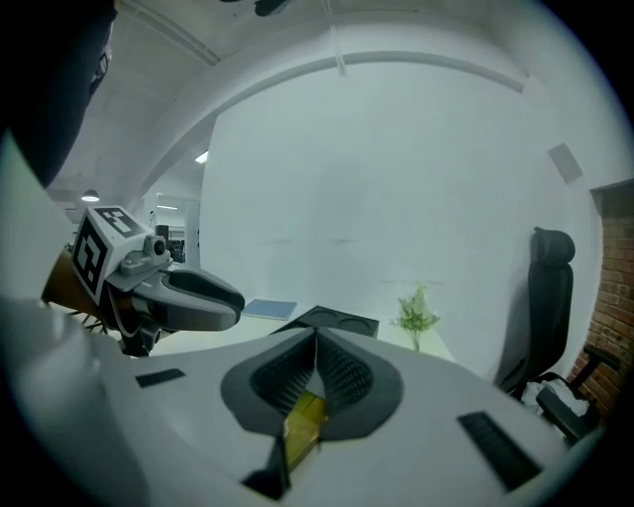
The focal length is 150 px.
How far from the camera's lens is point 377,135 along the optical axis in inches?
19.70

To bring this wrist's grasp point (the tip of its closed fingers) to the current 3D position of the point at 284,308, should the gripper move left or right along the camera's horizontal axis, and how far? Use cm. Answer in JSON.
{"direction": "left", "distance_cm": 14.1}

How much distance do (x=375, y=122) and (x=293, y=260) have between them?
2.331ft

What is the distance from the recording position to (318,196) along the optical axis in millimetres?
597

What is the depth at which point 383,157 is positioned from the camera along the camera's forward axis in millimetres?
504

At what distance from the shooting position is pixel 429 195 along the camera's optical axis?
1.527 ft

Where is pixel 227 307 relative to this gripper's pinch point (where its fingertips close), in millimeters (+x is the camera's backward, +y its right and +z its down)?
(-18, -82, -2)

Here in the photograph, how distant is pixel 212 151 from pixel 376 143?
42.79 inches

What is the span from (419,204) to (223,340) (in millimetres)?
812

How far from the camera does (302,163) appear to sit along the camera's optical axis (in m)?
0.61

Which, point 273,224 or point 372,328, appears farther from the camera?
point 273,224

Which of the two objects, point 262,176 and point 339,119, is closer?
point 339,119

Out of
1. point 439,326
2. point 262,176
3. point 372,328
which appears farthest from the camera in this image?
point 262,176

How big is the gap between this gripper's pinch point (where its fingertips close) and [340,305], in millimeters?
526

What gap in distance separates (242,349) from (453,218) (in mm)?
682

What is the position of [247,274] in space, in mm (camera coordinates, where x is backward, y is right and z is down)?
(-740, -385, 112)

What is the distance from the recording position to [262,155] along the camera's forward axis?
67.2 centimetres

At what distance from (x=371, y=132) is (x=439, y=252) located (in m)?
0.55

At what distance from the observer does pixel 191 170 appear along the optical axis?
8.909ft

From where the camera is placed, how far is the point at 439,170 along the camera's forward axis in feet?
1.45

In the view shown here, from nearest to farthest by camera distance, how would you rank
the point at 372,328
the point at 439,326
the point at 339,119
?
the point at 372,328
the point at 439,326
the point at 339,119

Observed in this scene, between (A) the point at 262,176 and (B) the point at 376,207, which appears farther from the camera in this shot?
(A) the point at 262,176

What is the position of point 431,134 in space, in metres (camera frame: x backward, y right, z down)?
(-0.430, 0.459, -0.493)

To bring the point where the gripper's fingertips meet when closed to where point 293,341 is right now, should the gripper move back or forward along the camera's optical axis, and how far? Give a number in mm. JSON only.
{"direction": "back", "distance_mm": 20}

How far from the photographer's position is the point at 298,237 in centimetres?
63.5

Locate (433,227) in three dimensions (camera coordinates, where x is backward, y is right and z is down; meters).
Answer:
(-0.471, 0.419, -0.098)

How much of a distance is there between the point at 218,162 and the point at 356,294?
1.14m
